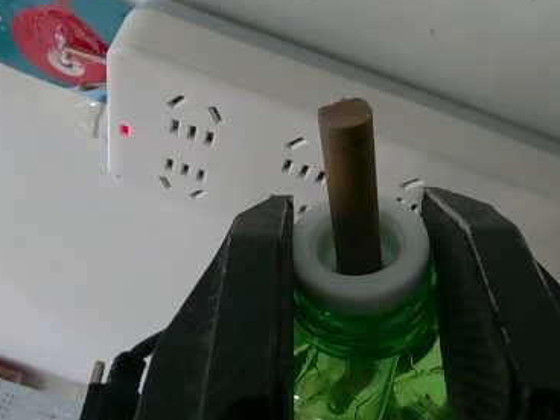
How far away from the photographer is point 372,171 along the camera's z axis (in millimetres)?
82

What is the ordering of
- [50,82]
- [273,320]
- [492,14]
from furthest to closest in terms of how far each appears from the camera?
1. [50,82]
2. [492,14]
3. [273,320]

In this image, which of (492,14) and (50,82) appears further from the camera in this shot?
(50,82)

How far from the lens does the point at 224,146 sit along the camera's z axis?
19.1 centimetres

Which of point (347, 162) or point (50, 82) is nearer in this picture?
point (347, 162)

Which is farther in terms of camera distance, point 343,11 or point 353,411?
point 343,11

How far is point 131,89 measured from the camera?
17.9 cm

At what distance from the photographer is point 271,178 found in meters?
0.20

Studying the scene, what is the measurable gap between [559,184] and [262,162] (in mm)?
90

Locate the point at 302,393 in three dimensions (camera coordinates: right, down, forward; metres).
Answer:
(0.003, 0.028, 0.094)

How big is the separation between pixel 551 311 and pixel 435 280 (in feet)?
0.07

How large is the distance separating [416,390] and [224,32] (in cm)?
11.7

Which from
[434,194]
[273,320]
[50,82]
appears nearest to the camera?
[273,320]

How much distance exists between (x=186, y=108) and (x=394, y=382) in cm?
11.5

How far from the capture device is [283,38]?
0.18 metres

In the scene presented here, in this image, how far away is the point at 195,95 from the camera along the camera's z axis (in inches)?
6.82

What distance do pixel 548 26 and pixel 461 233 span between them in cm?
9.1

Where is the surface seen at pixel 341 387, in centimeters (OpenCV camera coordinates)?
(0.9, 2.7, 9.2)

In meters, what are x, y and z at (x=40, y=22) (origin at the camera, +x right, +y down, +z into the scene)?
(-0.079, -0.062, 0.194)

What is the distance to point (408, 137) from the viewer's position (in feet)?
0.54

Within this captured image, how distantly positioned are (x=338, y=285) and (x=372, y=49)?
0.11m

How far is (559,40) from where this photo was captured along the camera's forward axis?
147 mm

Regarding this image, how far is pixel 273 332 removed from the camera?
0.222 ft
